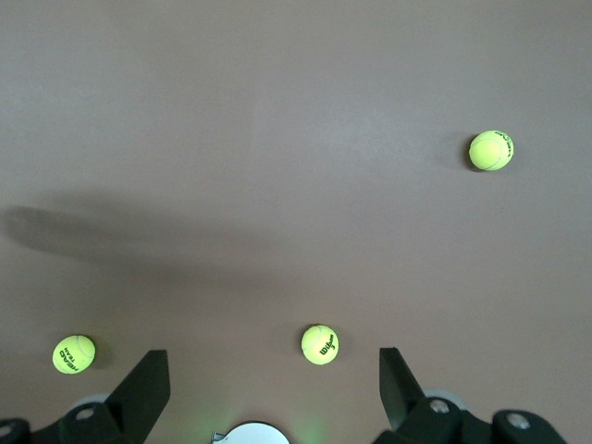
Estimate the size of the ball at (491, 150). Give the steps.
True size ≈ 6.5 cm
Opposite edges: (477, 136), (505, 164)
Size in the image = √((505 - 477)² + (164 - 136)²) = 40 px
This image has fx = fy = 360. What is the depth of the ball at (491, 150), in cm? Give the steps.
Distance from the camera = focal length · true size / size in the image = 360 · 6.5 / 40 = 58.5 cm
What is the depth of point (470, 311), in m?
0.68
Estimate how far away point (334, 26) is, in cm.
61.0
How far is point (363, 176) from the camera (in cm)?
64.9
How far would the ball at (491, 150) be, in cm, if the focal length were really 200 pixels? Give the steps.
Distance from the camera = focal length · true size / size in the image = 200 · 6.5 / 40 = 32.5 cm
